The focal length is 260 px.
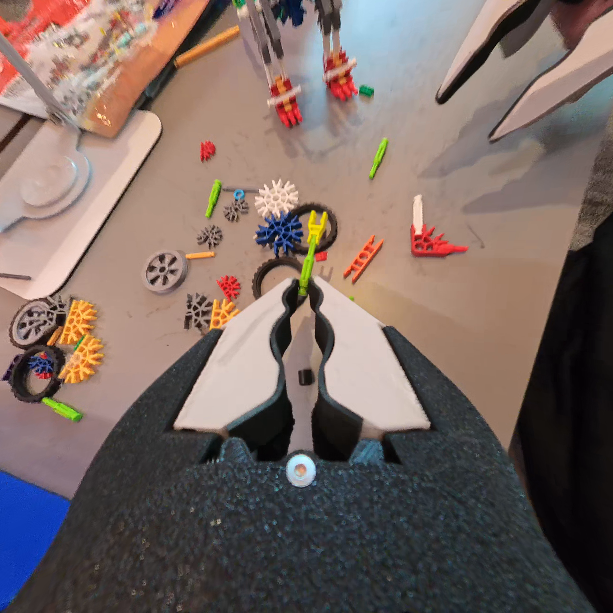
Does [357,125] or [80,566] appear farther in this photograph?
[357,125]

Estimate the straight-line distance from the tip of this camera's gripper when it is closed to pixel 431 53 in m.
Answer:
0.267

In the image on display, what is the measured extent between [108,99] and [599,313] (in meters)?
0.518

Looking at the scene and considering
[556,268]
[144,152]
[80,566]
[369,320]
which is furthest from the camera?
[144,152]

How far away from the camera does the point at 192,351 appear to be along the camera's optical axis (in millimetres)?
85

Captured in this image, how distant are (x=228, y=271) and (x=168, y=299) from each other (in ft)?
0.183

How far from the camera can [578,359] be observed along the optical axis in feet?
0.684

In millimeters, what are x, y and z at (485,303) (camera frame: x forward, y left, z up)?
(171, -118, 2)

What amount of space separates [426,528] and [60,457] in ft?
0.849

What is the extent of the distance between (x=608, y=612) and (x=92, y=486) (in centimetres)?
28.8

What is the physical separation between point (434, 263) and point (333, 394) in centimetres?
15.2

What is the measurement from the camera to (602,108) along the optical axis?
0.196 metres

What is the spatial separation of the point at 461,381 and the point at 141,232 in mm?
286

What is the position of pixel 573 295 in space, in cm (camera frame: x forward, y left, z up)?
(23.8, -24.7, 1.0)

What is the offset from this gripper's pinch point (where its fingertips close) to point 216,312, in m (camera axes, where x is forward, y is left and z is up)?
(0.045, 0.069, -0.020)

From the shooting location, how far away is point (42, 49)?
352mm

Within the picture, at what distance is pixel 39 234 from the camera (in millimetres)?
257

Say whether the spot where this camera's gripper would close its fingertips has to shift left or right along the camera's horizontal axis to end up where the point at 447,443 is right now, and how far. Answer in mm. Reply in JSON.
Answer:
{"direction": "right", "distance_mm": 32}

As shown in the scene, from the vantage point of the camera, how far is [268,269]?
20.3cm

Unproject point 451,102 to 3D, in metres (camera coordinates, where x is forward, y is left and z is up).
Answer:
(0.222, -0.125, 0.176)

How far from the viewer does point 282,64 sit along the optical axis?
0.723ft

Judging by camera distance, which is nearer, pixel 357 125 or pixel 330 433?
pixel 330 433

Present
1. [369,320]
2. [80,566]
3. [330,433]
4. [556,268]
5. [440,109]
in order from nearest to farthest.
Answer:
[80,566] < [330,433] < [369,320] < [556,268] < [440,109]

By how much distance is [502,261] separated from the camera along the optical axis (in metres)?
0.176

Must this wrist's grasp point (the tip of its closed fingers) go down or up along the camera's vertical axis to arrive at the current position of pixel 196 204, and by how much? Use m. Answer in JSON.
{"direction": "up", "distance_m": 0.079}

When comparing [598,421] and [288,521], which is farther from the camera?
[598,421]

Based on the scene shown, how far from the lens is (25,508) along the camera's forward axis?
0.157m
